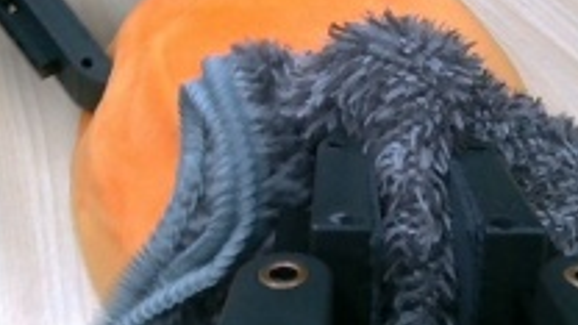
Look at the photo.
Q: Give me the depth of the spot at (565, 137).
A. 100 mm B. 191 mm
A: A
Q: Which is the more faraway one, the spot at (443, 320) or the spot at (162, 190)?
A. the spot at (162, 190) B. the spot at (443, 320)
A: A
Q: How much distance lies between the spot at (68, 204) and the spot at (162, 190), point to point?
A. 19 mm B. 69 mm C. 131 mm D. 37 mm
A: C
Q: From the camera's point of view, is the spot at (162, 187) or the spot at (68, 204) farther away?
A. the spot at (162, 187) B. the spot at (68, 204)
A: B
